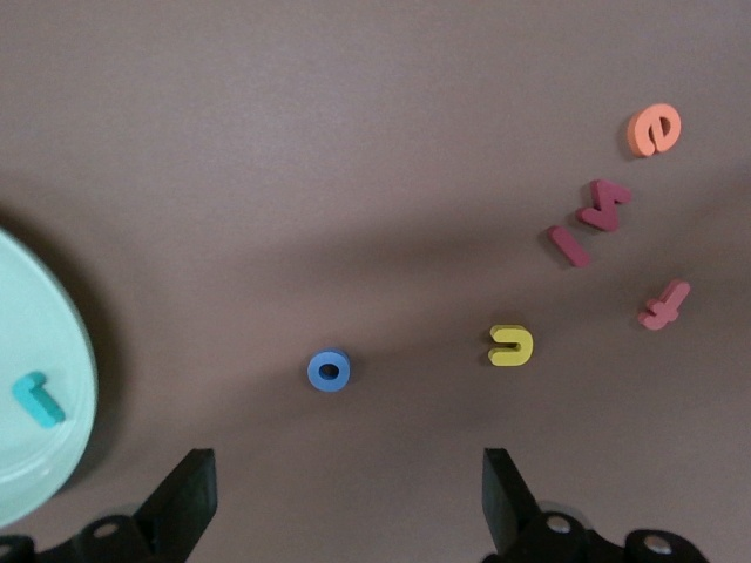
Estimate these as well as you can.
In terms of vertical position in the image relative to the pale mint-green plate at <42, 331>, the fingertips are further down.
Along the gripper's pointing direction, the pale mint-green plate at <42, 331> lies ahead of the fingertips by 8.5 cm.
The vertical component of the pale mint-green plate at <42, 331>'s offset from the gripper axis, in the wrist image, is 3.0 cm up.
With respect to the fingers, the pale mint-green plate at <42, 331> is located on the left.
